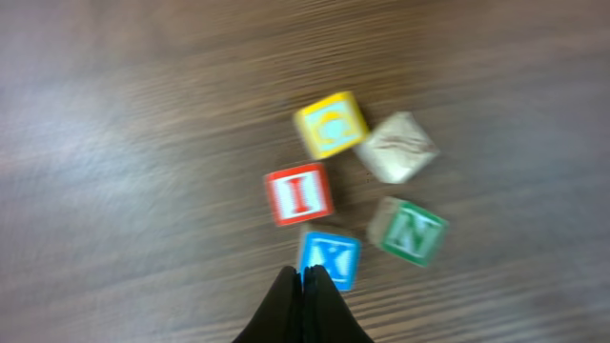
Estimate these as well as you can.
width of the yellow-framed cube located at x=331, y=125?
3.4 cm.
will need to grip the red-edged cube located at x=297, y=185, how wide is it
3.3 cm.
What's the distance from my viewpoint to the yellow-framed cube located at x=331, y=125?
17.1 cm.
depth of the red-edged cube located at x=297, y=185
17.0 cm.
